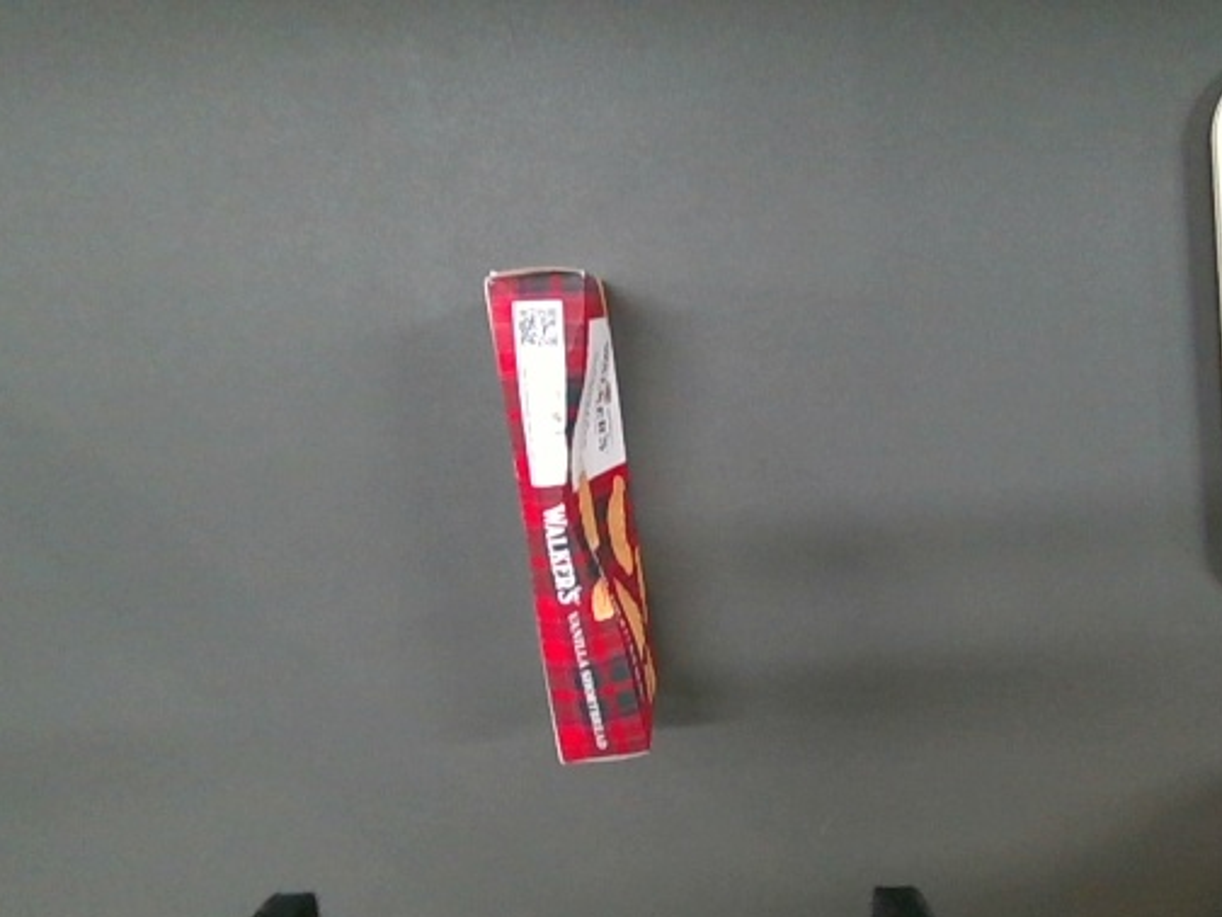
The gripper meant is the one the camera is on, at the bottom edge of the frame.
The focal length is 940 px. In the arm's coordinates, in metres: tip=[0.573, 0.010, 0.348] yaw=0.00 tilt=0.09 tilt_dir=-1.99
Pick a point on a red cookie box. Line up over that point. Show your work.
Red cookie box: at (587, 522)
Spot straight below the gripper: (655, 536)
Gap right in the image ≈ -0.026 m
Gap up in the image ≈ 0.022 m
Image right, in the arm's axes = (cos(yaw), sin(yaw)) = (cos(0.00), sin(0.00)) = (1.000, 0.000)
Image up, in the arm's axes = (-sin(yaw), cos(yaw)) = (0.000, 1.000)
Move = gap right · image right + gap up · image up = -0.026 · (1.000, 0.000) + 0.022 · (0.000, 1.000) = (-0.026, 0.022) m
Target = tip + move = (0.573, 0.010) + (-0.026, 0.022) = (0.547, 0.032) m
Distance to move = √((-0.026)² + 0.022²) = 0.034 m
Lined up to begin with (within 0.02 m)? 0.034 ≥ 0.02, so no
